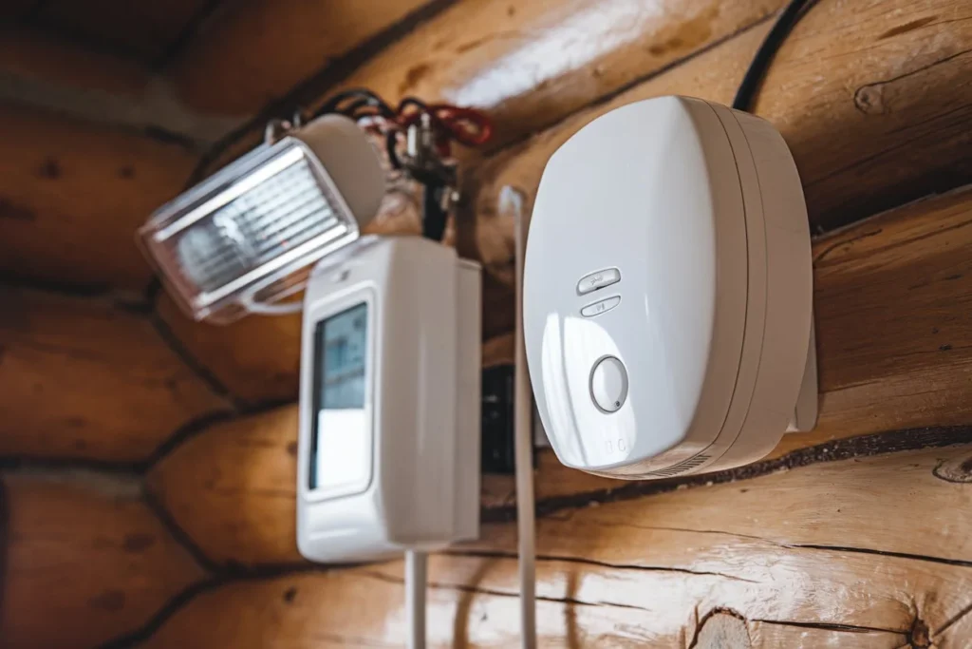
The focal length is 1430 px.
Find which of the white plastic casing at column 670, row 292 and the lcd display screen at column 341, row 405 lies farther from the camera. lcd display screen
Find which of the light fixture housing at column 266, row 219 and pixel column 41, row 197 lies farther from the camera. pixel column 41, row 197
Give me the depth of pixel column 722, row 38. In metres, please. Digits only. 0.561
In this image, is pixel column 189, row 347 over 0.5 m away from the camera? Yes.
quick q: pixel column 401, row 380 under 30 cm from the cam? No.
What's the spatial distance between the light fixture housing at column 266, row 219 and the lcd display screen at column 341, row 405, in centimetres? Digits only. 9.1
